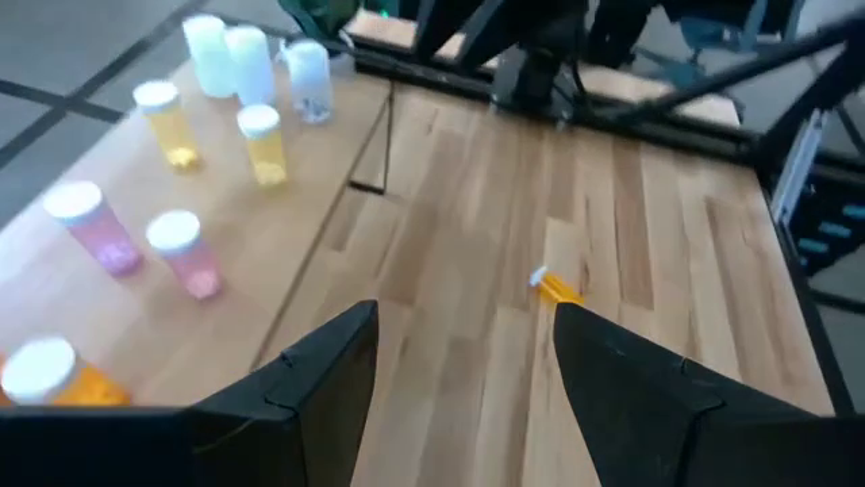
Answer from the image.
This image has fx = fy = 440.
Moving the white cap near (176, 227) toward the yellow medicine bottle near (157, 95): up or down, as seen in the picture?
up
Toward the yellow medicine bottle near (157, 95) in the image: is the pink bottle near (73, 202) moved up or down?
up
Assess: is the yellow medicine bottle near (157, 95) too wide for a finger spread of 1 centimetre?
yep
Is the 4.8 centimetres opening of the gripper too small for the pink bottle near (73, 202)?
nope
